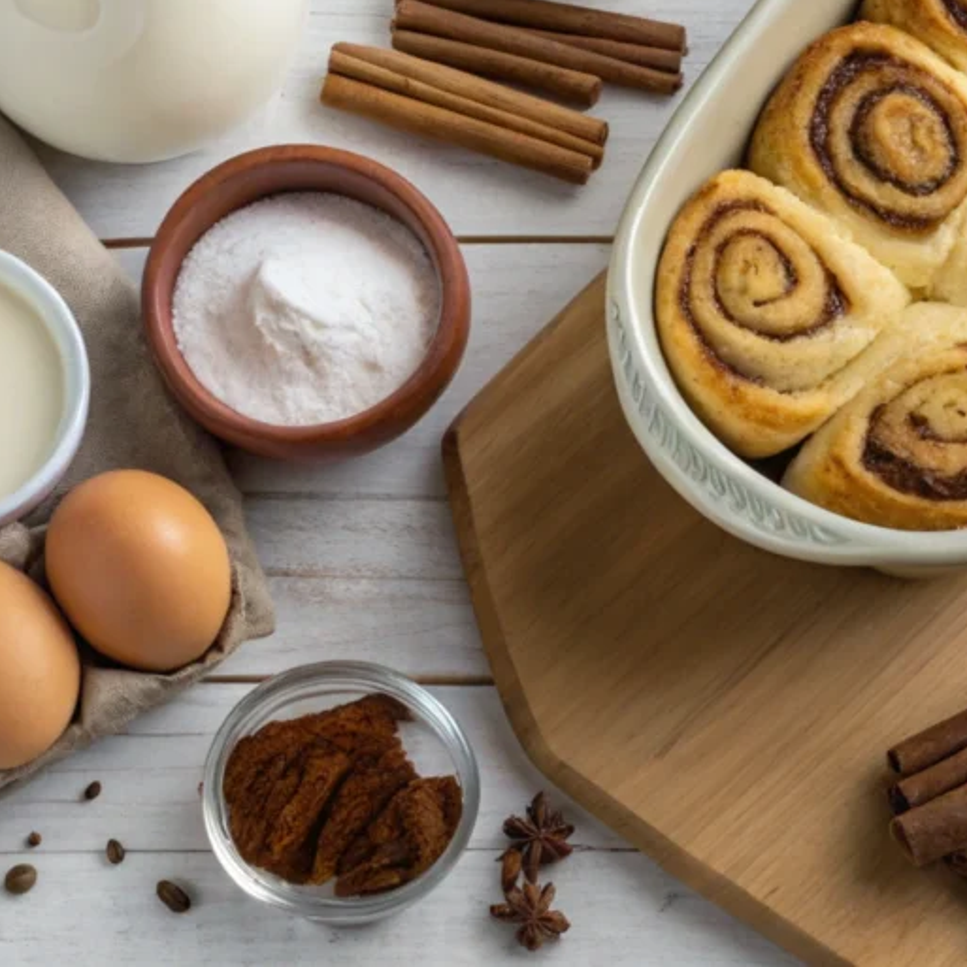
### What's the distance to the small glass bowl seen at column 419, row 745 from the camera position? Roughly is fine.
27 inches

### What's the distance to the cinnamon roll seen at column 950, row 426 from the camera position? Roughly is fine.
25 inches

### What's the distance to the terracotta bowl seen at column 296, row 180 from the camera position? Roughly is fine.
27 inches

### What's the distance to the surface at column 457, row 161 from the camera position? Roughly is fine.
29 inches

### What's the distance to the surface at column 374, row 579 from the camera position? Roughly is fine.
28 inches

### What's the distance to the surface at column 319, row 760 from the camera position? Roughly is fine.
26 inches

